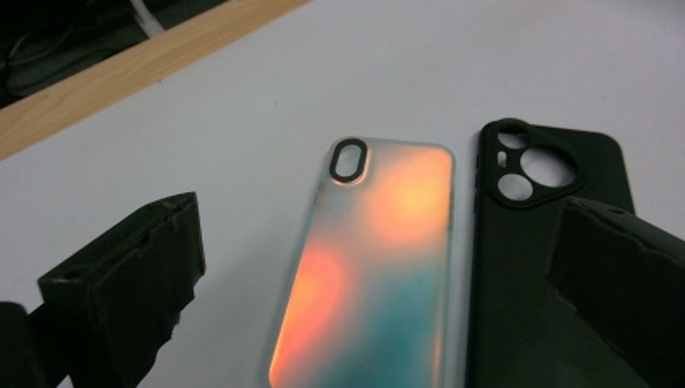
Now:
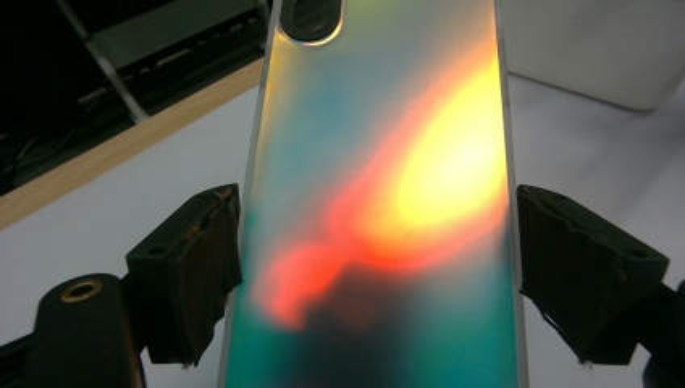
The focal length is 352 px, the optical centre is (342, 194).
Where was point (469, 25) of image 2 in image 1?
out of view
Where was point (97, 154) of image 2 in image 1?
[153, 49]
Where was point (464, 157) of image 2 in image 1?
out of view
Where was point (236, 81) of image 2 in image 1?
out of view
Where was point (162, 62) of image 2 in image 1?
out of view
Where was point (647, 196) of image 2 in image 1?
out of view
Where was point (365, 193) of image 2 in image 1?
out of view
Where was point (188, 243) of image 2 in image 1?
on the gripper
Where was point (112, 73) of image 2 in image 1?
out of view
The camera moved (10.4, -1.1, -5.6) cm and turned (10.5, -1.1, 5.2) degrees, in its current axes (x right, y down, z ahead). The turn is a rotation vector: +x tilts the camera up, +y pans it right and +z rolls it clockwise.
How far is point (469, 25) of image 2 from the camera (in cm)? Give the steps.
Match in image 1: out of view, so can't triangulate
Depth ≈ 9.6 cm
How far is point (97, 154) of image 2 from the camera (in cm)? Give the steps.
Match in image 1: (153, 49)
Lens distortion: small
Without the rotation = (153, 49) rotated by (-10.5, 1.1, -5.2) degrees = (162, 137)
Parallax in x = 162 - 97 = 65 px
Pixels from centre = 162 - 342 = -180 px
Depth = (focal length × move right - pixels from centre × move ahead) / parallax = (352 × 10.4 - (-180) × (-5.6)) / 65 = (3660.8 - 1008) / 65 = 2652.8 / 65 = 40.8 cm
